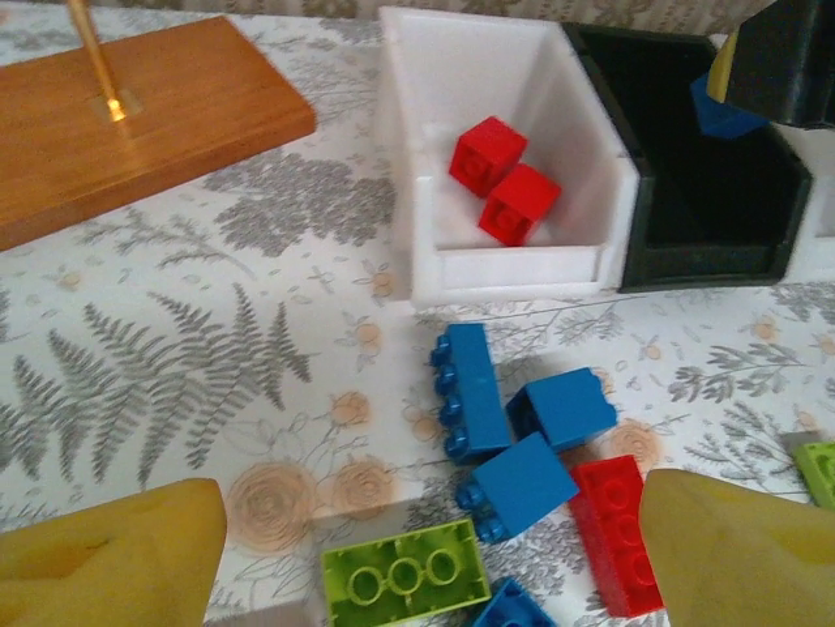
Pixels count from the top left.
Question: If you stood behind the lens, would the lime green brick at (405, 575) be on your right compared to the red brick at (613, 529)?
Answer: no

Question: Suppose the planner mirrors the frame horizontally. Which side, left or right, holds the orange wooden board at (131, 131)?
Answer: right

Question: If a robot mixed up left and right and fetched what it thought was the left one of the lime green brick at (405, 575) and the red brick at (613, 529) in this image, which would it bring, the lime green brick at (405, 575) or the red brick at (613, 529)?
Answer: the red brick

